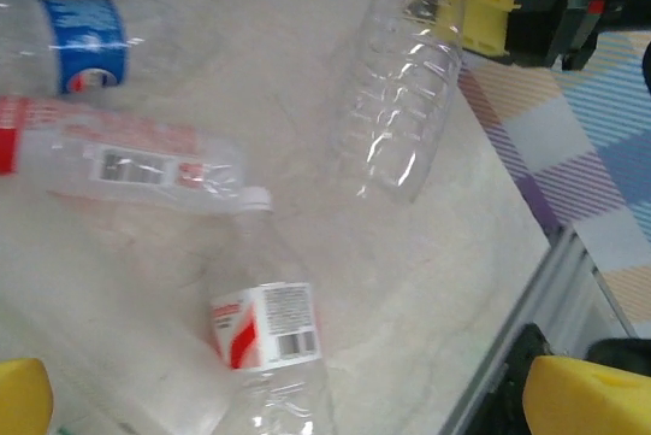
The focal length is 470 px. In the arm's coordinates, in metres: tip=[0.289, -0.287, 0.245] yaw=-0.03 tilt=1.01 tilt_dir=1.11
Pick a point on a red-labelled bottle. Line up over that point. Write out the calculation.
Red-labelled bottle: at (266, 330)
Spot straight below the gripper: (64, 406)
Error right in the picture ≈ 0.096 m
Error up in the picture ≈ 0.043 m
Picture right, in the arm's axes = (cos(yaw), sin(yaw)) = (cos(-0.03), sin(-0.03)) = (1.000, -0.030)
Picture up, in the arm's axes = (-sin(yaw), cos(yaw)) = (0.030, 1.000)
Move = error right · picture right + error up · picture up = 0.096 · (1.000, -0.030) + 0.043 · (0.030, 1.000) = (0.097, 0.040) m
Goal = tip + move = (0.289, -0.287) + (0.097, 0.040) = (0.386, -0.247) m
Distance to move = √(0.097² + 0.040²) = 0.105 m
Lined up already (within 0.02 m)? 0.105 ≥ 0.02, so no
